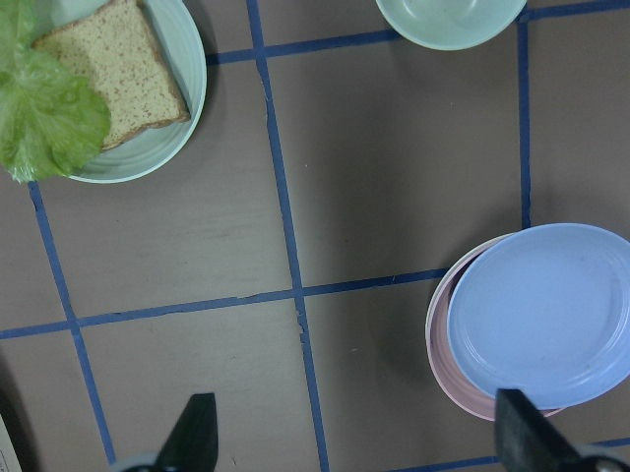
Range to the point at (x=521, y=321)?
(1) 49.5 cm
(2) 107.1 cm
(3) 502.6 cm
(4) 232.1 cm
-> (1)
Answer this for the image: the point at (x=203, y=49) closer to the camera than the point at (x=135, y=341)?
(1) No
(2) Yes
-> (2)
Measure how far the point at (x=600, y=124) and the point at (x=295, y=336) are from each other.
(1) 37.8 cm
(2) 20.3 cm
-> (1)
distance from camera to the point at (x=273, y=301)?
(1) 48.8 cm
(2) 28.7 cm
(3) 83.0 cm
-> (1)
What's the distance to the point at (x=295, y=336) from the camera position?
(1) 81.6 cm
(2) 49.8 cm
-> (2)
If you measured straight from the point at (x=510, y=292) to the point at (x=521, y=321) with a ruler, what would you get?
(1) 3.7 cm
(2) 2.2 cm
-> (1)
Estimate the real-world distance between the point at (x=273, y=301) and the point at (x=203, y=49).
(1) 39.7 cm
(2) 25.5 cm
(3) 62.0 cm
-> (2)
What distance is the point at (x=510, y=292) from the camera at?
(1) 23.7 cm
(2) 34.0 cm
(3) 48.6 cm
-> (3)
